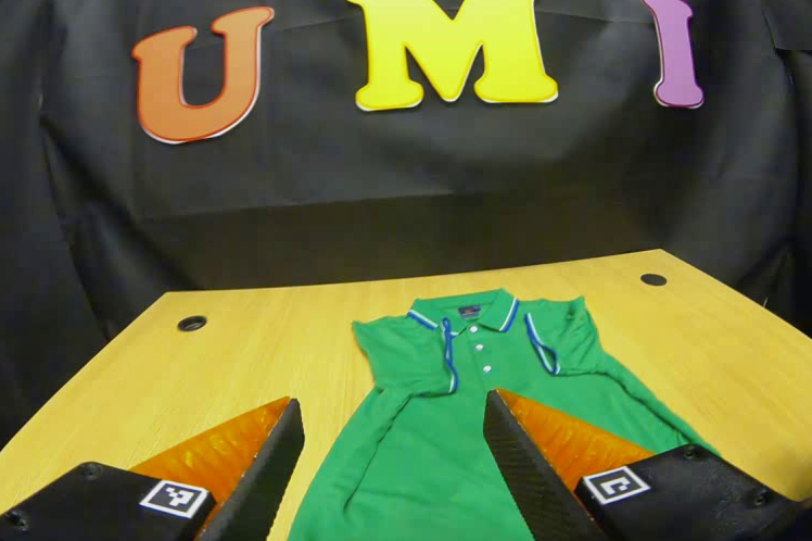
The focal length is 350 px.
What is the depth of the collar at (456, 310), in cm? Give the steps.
Actual size ≈ 17.3 cm
Opposite edges: (408, 310), (517, 310)
Apparent size = 517 − 408 = 109 px
Depth = focal length × actual size ÷ apparent size = 350 × 17.3 ÷ 109 = 55.6 cm
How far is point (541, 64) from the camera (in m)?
0.49
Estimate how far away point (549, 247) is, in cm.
65.3
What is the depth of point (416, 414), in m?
0.34
